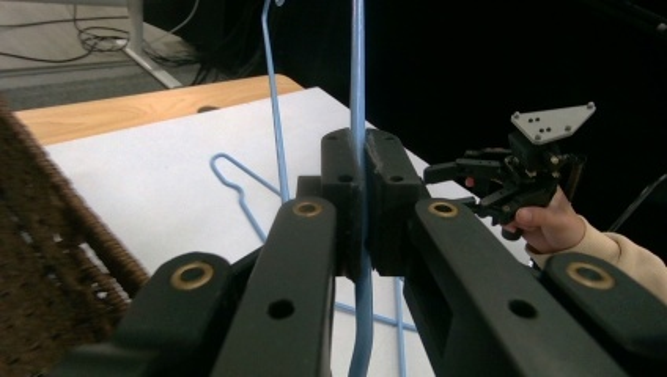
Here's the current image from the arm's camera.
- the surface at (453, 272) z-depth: 6.1 cm
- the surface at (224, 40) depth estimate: 174.3 cm
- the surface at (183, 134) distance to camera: 45.3 cm
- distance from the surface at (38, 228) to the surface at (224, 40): 172.7 cm
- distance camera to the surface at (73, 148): 37.0 cm
